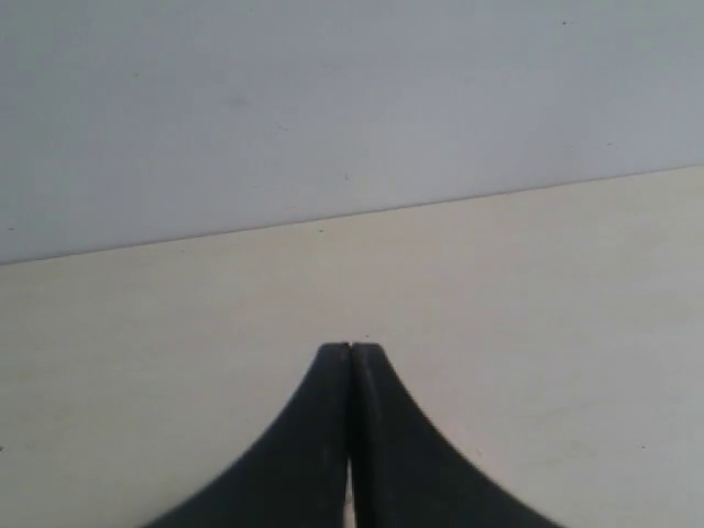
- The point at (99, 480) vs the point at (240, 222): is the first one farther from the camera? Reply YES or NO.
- NO.
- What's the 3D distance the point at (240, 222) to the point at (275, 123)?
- 0.102 meters.
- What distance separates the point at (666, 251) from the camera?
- 0.468 meters.
